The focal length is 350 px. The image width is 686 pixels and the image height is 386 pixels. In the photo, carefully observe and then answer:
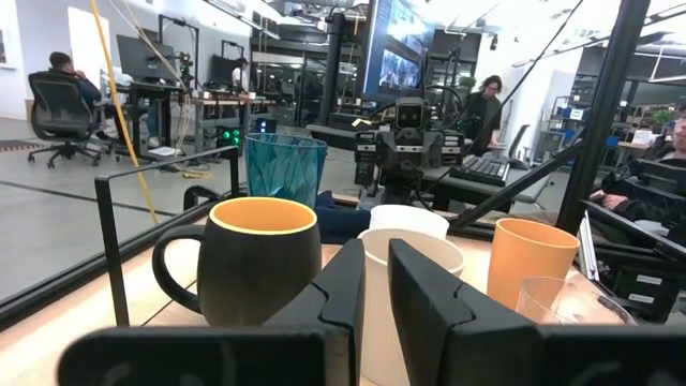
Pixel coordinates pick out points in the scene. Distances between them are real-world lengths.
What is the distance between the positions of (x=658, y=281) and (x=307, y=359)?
95.0 cm

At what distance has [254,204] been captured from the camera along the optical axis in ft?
1.06

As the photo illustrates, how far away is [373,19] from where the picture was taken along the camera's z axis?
3.684 feet

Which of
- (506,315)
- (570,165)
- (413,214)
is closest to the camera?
(506,315)

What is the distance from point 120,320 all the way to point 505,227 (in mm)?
382

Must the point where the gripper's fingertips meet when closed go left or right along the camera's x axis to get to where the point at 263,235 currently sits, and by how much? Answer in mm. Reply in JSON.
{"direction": "left", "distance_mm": 69}

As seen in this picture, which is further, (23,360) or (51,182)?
(51,182)

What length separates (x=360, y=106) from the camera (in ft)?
4.19

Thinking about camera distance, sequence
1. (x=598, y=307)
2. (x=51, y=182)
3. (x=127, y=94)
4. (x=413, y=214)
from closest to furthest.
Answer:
1. (x=598, y=307)
2. (x=413, y=214)
3. (x=51, y=182)
4. (x=127, y=94)

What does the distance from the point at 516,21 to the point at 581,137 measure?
5.07 meters

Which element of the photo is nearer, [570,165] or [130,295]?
[130,295]

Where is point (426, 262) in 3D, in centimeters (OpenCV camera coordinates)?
(2.0, 1.7, 8.7)

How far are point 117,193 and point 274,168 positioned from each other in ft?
12.38

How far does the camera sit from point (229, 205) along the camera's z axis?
304mm

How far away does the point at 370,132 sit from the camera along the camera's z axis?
1.962ft

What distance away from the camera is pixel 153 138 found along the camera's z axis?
4.66 m

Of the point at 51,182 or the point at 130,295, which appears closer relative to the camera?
the point at 130,295

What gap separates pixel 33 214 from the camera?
2715 millimetres

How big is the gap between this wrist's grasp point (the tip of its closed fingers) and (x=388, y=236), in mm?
190

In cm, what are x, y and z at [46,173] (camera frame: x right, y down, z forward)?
(-321.1, -24.9, 368.4)

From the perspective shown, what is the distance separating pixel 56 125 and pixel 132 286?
461.2 cm

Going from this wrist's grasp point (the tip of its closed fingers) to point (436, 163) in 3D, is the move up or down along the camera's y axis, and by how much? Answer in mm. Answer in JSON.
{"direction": "up", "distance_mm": 73}

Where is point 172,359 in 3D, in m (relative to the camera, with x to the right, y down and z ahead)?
(-0.018, 0.017, 0.036)

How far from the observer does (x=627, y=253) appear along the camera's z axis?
0.71m

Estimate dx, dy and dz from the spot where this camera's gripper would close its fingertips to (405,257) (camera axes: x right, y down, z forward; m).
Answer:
(0.005, -0.003, -0.020)

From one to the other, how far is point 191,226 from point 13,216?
11.249 ft

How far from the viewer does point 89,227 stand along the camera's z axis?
104.02 inches
